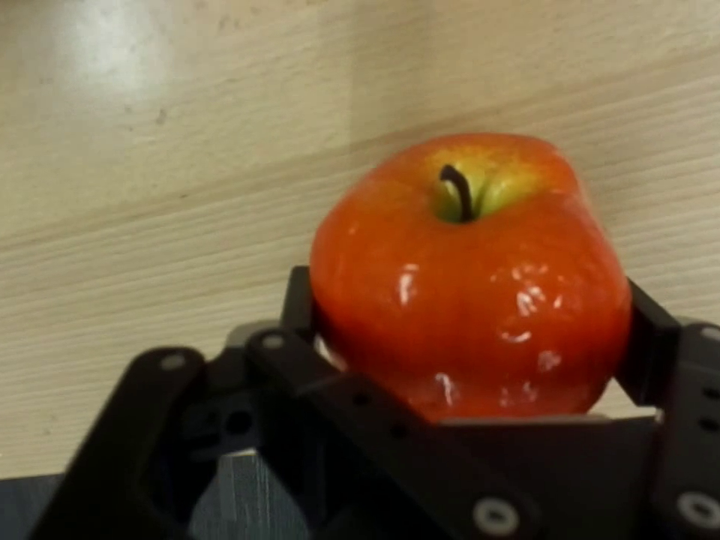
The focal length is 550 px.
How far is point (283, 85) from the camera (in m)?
0.183
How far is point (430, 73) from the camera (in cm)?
17.3
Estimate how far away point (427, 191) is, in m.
0.141
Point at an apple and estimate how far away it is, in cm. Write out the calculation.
Pixel: (469, 283)
Endpoints: (311, 285), (621, 268)
Apparent size = √((621 - 311)² + (285 - 268)²) = 310 px
Physical size ≈ 7.5 cm
Distance = focal length × physical size / apparent size = 550 × 7.5 / 310 = 13.3 cm
